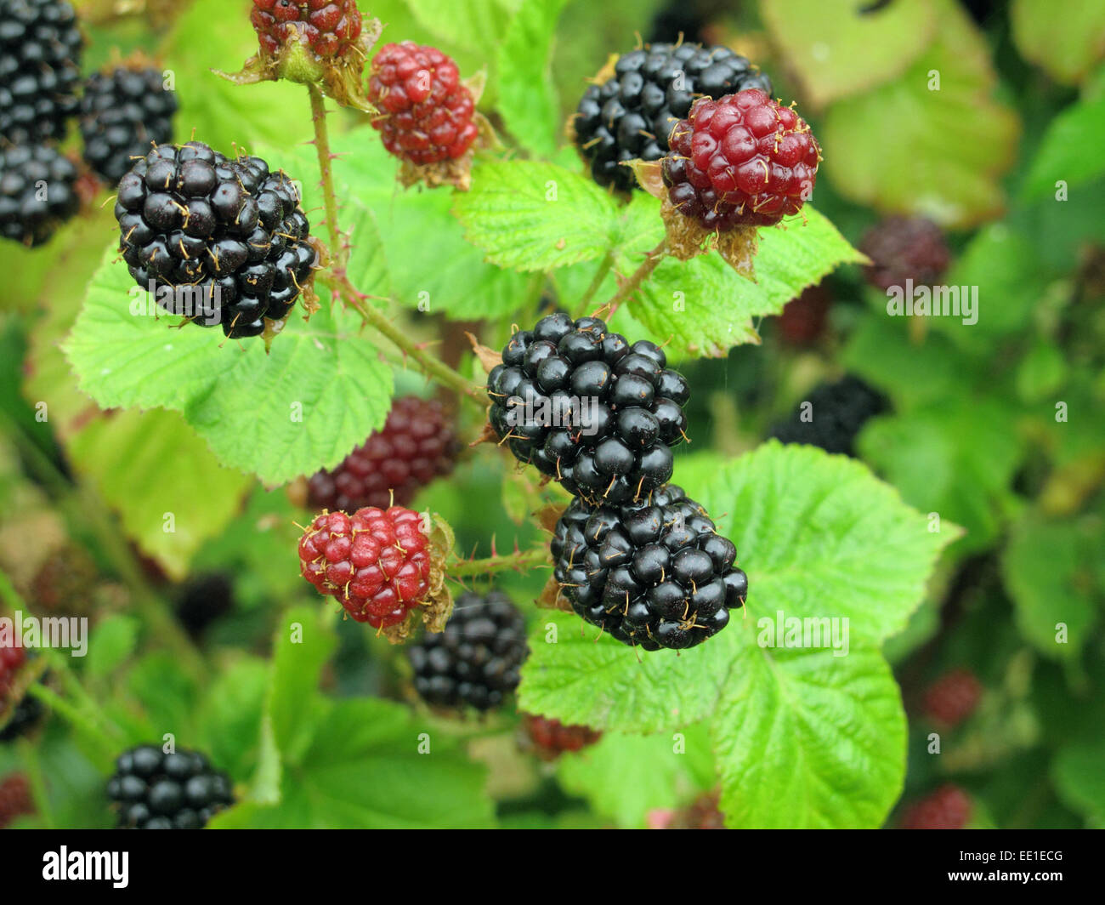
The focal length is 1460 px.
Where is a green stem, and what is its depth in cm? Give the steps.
Pixel: (500, 563)
Endpoints: (448, 572), (548, 555)
Span in pixels = √((548 − 448)² + (572 − 555)²) = 101 px
True span ≈ 1.1 cm
Depth = focal length × true span / span in pixels = 1460 × 1.1 / 101 = 15.9 cm
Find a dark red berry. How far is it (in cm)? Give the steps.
Pixel: (391, 460)
Endpoints: (315, 509), (452, 419)
Span in pixels = √((452 − 315)² + (509 − 419)²) = 164 px
True span ≈ 2.0 cm
Depth = focal length × true span / span in pixels = 1460 × 2.0 / 164 = 17.8 cm
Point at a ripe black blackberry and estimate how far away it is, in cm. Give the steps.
Pixel: (589, 407)
Endpoints: (503, 352), (671, 460)
Span in pixels = √((671 − 503)² + (460 − 352)²) = 200 px
True span ≈ 1.9 cm
Depth = focal length × true span / span in pixels = 1460 × 1.9 / 200 = 13.9 cm
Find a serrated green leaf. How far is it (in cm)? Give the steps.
Pixel: (235, 379)
Endpoints: (70, 333), (382, 419)
Span in pixels = √((382 − 70)² + (419 − 333)²) = 324 px
True span ≈ 3.5 cm
Depth = focal length × true span / span in pixels = 1460 × 3.5 / 324 = 15.8 cm
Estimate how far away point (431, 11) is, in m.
0.194
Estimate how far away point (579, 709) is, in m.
0.159
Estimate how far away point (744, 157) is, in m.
0.133
